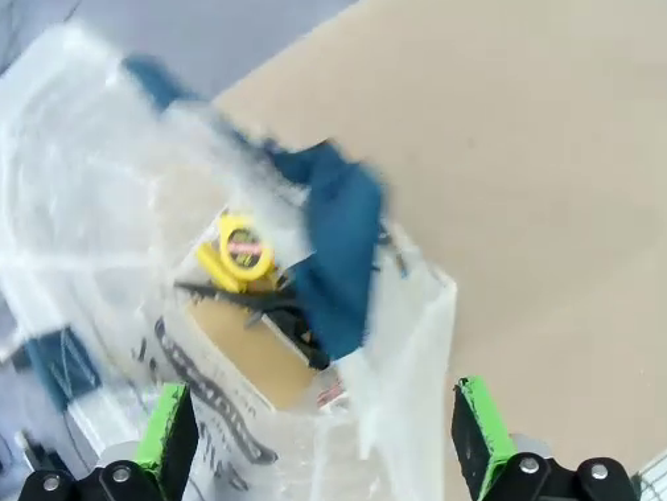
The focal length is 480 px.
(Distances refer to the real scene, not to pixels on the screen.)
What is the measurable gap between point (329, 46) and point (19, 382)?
1810mm

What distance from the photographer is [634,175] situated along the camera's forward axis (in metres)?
0.431

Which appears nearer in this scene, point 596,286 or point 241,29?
point 596,286

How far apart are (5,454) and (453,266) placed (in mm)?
2095

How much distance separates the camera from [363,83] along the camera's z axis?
486mm

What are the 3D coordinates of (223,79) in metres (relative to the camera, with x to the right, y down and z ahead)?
(-0.318, -0.503, 1.324)

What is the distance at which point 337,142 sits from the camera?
489 millimetres

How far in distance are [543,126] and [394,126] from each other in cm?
15.7

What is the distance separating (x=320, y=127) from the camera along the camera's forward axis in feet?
1.613

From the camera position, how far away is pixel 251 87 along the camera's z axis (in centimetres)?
50.3

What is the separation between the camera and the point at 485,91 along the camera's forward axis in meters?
0.468

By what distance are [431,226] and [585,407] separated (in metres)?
0.253

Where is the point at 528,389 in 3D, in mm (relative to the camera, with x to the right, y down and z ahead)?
(201, 140, 449)

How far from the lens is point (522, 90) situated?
18.14 inches

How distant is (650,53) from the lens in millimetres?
422

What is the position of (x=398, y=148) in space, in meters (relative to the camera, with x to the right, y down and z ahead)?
(0.066, -0.104, 0.480)

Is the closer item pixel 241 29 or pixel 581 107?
pixel 581 107

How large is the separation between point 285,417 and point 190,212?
233 mm

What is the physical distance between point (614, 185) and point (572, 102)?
0.098m

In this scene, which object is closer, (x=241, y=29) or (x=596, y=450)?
(x=596, y=450)

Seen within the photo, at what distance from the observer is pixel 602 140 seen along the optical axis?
441 mm
